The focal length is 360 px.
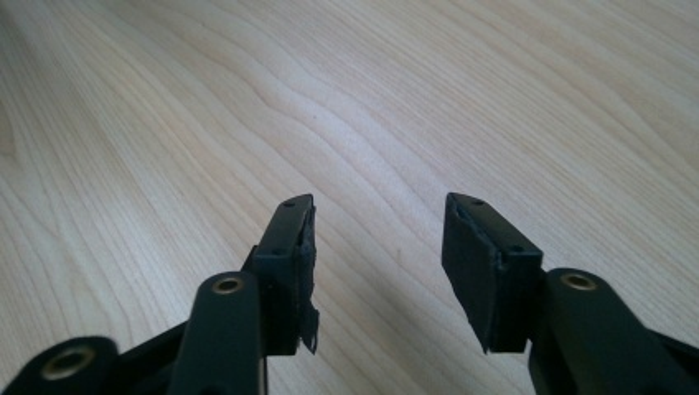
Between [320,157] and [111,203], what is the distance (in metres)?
0.09

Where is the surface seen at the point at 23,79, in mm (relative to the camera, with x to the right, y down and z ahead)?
(-168, -61, 184)

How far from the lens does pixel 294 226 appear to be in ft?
0.27

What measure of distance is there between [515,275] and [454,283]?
2.4 centimetres

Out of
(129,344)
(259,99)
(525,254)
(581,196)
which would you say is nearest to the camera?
(525,254)

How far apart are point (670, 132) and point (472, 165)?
0.10 m

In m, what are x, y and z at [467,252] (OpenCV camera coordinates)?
(0.028, 0.013, 0.083)

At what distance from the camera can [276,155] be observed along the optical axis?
0.16 meters

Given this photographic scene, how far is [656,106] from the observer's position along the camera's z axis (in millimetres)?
171

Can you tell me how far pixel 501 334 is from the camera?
74 mm

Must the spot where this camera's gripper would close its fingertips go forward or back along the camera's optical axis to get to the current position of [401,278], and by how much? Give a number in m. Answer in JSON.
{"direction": "forward", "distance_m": 0.028}

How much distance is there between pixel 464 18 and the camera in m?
0.20

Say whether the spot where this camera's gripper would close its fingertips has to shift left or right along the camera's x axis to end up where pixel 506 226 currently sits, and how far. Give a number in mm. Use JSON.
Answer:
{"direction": "right", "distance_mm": 26}

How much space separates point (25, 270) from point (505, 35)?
0.25 m

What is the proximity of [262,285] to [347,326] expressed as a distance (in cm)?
7.0

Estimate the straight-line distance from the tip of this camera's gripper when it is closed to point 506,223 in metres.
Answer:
0.04

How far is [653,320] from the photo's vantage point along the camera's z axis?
0.437 ft

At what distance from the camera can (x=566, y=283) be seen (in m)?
0.07

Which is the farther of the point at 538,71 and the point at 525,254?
the point at 538,71

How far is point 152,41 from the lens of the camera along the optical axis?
192mm

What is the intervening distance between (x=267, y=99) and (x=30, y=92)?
0.12 metres

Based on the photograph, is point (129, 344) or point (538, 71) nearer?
point (129, 344)

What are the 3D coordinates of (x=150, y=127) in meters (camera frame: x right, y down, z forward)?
(-0.094, -0.034, 0.170)

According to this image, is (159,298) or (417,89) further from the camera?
(417,89)

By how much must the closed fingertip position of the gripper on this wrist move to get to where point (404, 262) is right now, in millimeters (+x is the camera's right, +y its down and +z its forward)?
(14, 17, 30)

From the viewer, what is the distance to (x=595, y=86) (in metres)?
0.18

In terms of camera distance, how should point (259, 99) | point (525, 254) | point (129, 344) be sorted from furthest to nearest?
point (259, 99) > point (129, 344) > point (525, 254)
